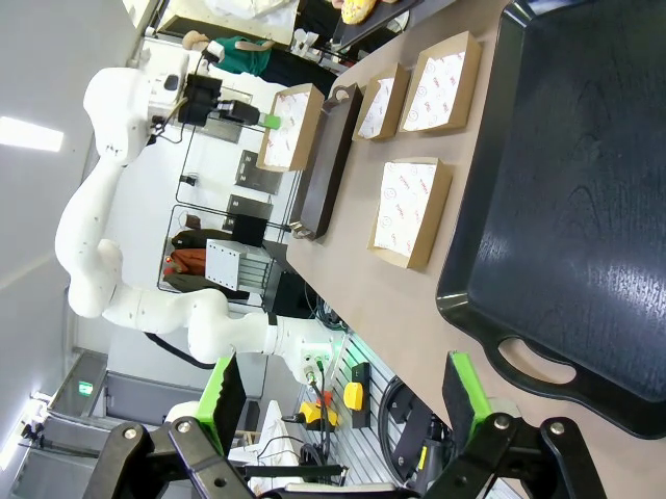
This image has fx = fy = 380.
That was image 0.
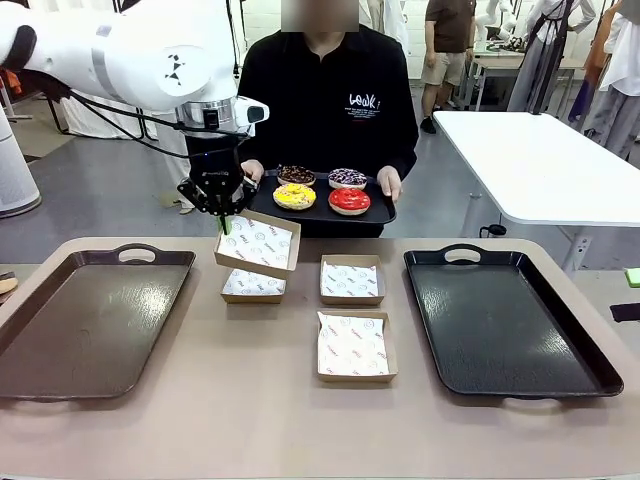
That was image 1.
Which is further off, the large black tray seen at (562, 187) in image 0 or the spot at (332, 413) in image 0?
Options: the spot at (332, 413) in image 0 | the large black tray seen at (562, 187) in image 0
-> the spot at (332, 413) in image 0
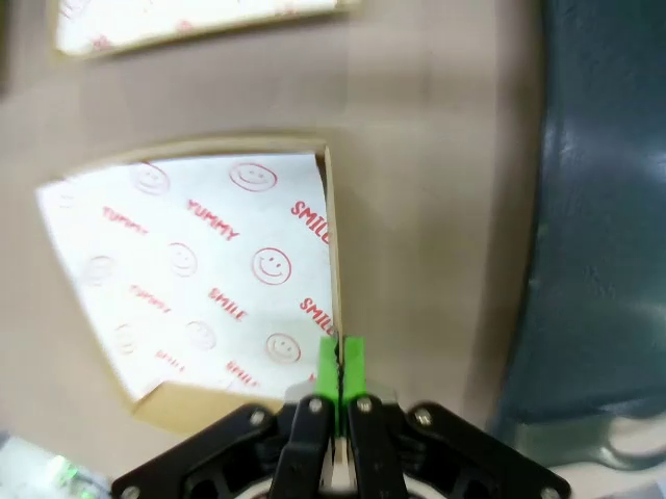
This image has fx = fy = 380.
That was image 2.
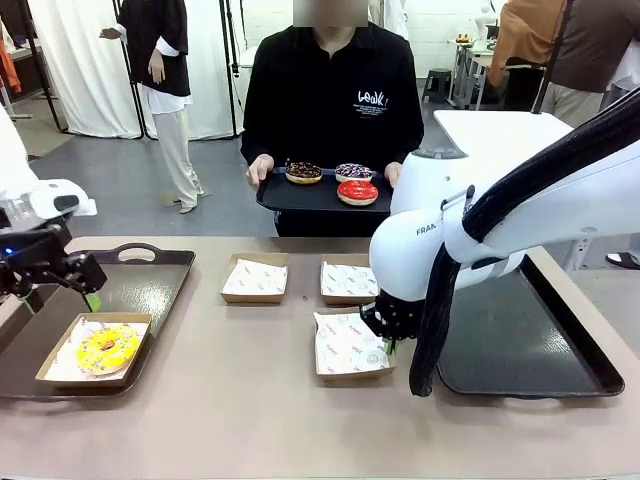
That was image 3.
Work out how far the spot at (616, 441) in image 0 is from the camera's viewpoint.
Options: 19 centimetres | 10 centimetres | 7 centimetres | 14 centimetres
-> 19 centimetres
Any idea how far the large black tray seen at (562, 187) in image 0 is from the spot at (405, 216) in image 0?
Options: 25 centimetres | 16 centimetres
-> 25 centimetres
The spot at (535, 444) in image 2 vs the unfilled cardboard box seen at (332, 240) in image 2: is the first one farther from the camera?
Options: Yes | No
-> Yes
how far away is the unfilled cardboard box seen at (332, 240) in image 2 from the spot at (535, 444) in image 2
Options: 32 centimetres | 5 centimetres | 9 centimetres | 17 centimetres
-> 17 centimetres
